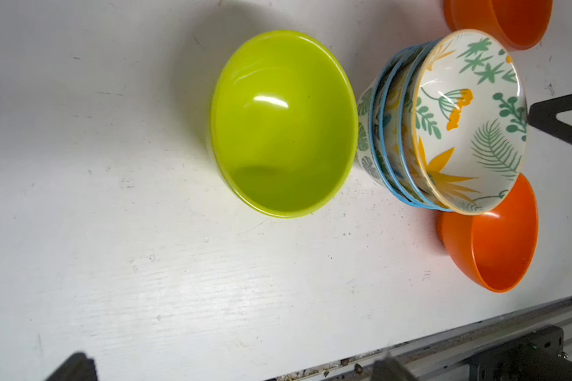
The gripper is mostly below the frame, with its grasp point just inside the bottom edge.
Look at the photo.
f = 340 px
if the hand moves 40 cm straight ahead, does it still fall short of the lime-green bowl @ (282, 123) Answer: no
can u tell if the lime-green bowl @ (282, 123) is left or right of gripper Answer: right
